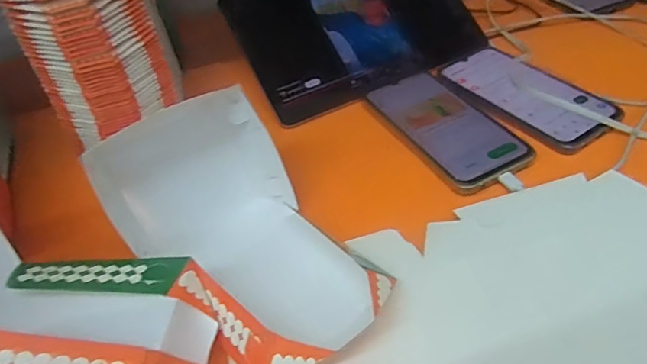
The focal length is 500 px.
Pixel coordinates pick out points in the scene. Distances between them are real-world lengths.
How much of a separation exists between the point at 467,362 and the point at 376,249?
0.338ft

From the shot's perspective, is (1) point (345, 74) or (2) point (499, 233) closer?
(2) point (499, 233)

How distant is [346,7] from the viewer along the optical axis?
0.54 metres

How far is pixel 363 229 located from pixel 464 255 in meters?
0.08

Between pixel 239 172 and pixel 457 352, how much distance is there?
0.670 feet

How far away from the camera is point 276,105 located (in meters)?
0.50

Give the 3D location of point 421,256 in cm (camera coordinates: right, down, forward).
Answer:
(7.0, 5.3, 35.2)

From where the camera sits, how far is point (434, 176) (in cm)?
40.6

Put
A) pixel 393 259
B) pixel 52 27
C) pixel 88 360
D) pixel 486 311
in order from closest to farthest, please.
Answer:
pixel 88 360 → pixel 486 311 → pixel 393 259 → pixel 52 27

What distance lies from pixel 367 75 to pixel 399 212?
0.613ft

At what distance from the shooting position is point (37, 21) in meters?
0.43

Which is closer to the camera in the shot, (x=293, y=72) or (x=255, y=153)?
(x=255, y=153)

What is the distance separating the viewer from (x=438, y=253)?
0.35 metres

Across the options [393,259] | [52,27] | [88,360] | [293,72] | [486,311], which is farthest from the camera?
[293,72]

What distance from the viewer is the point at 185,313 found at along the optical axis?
0.30 metres

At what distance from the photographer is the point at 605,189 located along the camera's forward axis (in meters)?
0.36

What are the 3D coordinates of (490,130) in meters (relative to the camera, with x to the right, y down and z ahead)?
(0.148, -0.045, 0.432)

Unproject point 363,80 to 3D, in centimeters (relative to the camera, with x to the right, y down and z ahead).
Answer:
(4.3, -10.3, 51.5)

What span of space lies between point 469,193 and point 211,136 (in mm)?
201

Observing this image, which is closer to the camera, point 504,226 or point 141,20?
point 504,226

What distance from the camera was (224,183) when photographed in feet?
1.27

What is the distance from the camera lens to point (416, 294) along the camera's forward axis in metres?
0.33

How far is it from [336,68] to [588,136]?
0.818 feet
